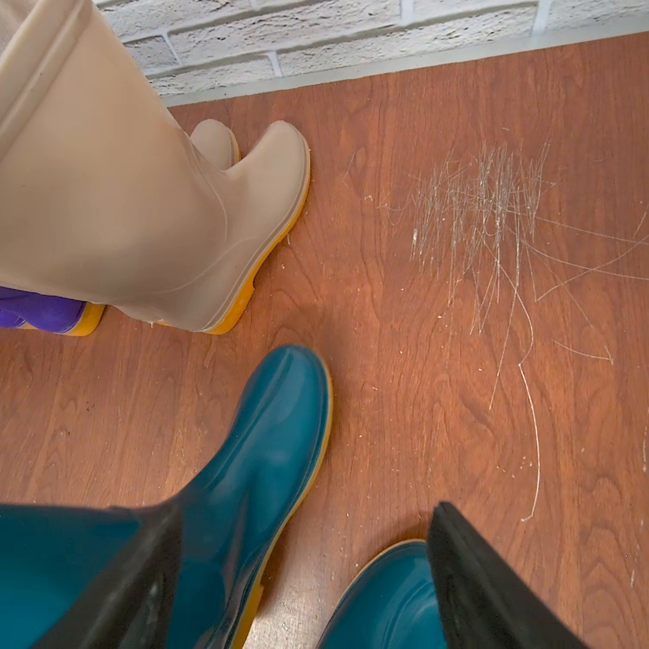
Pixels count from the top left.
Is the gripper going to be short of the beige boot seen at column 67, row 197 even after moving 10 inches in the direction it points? no
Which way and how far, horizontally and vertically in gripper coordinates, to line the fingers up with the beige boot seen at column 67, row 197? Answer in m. 0.140 metres left, then 0.053 metres up
